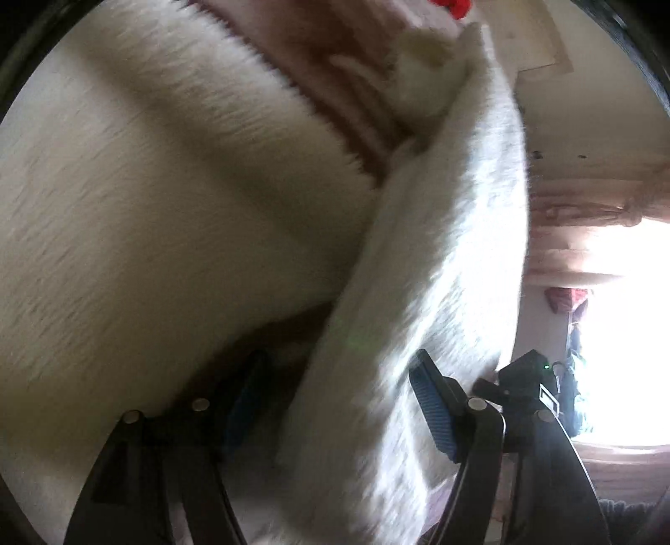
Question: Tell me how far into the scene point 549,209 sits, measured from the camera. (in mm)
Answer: It's roughly 1151 millimeters from the lens.

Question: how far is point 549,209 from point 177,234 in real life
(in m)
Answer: Approximately 1.80 meters.

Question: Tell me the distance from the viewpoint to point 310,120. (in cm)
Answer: Somewhere near 11 centimeters.

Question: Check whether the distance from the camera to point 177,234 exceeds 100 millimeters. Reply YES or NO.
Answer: NO

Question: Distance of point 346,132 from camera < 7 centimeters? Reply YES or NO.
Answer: NO

